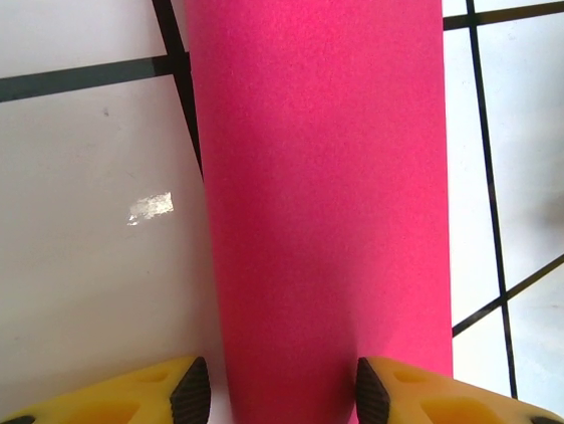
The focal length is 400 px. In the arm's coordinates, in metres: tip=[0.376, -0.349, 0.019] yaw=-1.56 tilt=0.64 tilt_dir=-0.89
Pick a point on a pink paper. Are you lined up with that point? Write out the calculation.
Pink paper: pixel (320, 78)
Going straight down, the gripper lands at: (281, 374)
Offset right in the image ≈ 0.007 m
Offset up in the image ≈ 0.067 m
Image right, in the arm's axes = (cos(yaw), sin(yaw)) = (cos(-1.56), sin(-1.56)) = (0.011, -1.000)
Image up, in the arm's axes = (-sin(yaw), cos(yaw)) = (1.000, 0.011)
Move = offset right * image right + offset up * image up = 0.007 * (0.011, -1.000) + 0.067 * (1.000, 0.011) = (0.067, -0.006) m
Target = tip + move = (0.376, -0.349) + (0.067, -0.006) = (0.443, -0.355) m
Distance to move = sqrt(0.067^2 + (-0.006)^2) = 0.067 m
Lined up (within 0.02 m)? 0.067 >= 0.02, so no
